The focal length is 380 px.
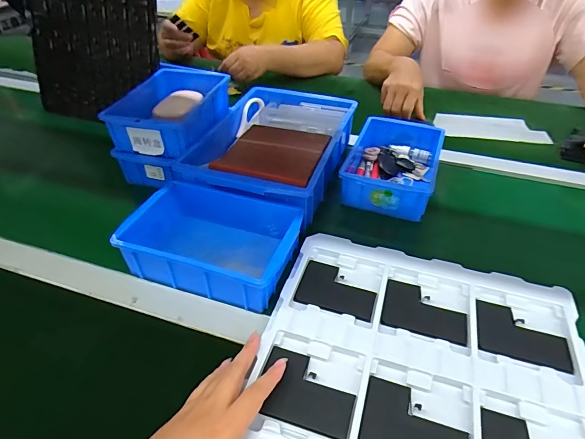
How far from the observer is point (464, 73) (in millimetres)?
1028

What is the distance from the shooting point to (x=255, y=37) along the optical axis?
1156 mm

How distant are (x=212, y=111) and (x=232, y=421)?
505 millimetres

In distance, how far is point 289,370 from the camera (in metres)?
0.371

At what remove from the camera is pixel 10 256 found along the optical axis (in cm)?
51.9

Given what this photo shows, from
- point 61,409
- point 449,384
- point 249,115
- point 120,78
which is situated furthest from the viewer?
point 120,78

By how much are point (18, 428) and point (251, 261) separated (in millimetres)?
311

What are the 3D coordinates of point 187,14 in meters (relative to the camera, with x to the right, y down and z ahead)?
(-0.327, -0.640, 1.192)

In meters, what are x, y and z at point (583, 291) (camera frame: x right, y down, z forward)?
(0.496, 0.123, 0.633)

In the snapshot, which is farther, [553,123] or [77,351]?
[553,123]

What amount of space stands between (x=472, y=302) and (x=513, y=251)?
324mm

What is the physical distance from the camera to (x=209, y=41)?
1.236 m

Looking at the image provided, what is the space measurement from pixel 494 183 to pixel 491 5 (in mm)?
521

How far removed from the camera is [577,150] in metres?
0.681

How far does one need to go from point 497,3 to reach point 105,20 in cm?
92.3

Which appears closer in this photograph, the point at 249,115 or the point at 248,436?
the point at 248,436

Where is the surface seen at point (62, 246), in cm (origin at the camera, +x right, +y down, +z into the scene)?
(-86.6, 10.2, 144.7)

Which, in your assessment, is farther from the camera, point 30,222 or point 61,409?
point 30,222

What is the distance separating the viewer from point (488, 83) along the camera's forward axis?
1017 millimetres

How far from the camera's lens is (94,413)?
1.594 feet

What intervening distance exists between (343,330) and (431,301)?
0.114 m

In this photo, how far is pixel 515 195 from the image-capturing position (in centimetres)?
73.6

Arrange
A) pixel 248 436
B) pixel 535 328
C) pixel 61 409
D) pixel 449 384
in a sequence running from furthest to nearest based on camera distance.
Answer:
pixel 61 409 → pixel 535 328 → pixel 449 384 → pixel 248 436
